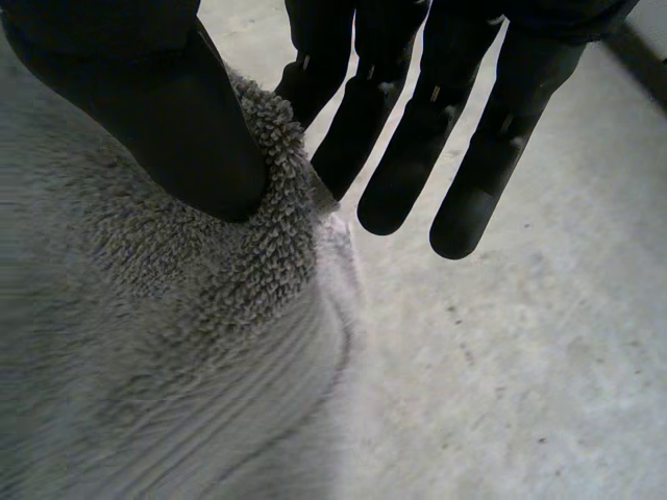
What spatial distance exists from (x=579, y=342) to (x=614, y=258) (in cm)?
22.3

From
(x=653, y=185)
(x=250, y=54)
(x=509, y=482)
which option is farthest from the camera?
(x=653, y=185)

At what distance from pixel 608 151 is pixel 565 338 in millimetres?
502

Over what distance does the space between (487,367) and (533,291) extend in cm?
18.3

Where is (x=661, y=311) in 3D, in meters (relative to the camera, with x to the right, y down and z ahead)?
(0.671, 0.132, 0.823)

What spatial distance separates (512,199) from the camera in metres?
0.80

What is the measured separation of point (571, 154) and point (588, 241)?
0.685ft

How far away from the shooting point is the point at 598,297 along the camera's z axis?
78.5 cm

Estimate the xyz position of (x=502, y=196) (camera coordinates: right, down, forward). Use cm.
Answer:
(33.8, -9.8, 80.0)

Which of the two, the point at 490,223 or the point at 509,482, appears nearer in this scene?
the point at 509,482

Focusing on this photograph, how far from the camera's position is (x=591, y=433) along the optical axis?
676 millimetres

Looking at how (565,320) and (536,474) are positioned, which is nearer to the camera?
(536,474)

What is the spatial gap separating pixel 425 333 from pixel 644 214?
2.142ft

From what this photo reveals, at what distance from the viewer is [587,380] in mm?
709

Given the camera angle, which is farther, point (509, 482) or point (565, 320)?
point (565, 320)

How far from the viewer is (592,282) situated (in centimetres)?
79.3

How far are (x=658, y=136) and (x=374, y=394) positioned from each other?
1016 mm

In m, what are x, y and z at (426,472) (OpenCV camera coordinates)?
(0.136, 0.317, 0.572)

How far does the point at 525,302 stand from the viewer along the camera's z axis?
0.73 metres

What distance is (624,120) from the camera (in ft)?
3.33

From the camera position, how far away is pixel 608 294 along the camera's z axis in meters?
0.80

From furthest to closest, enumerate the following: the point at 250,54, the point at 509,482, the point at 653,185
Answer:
the point at 653,185
the point at 250,54
the point at 509,482

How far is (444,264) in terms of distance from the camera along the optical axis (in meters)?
0.70
